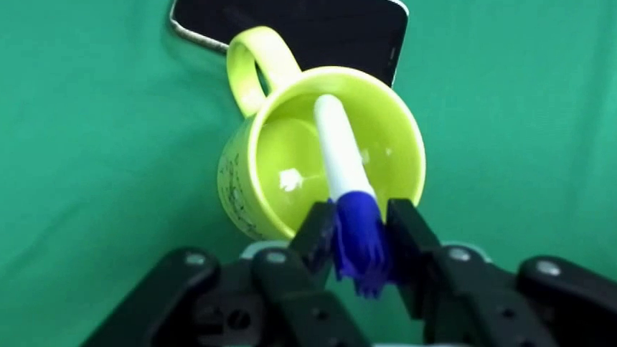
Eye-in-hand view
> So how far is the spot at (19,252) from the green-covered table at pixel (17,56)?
10.8 cm
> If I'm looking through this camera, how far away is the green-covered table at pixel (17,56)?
28.1 cm
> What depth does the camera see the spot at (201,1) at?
31.2 cm
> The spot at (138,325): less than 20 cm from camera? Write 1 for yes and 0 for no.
1
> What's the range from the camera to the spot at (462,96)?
37.4 cm
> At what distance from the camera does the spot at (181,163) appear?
30.5 cm
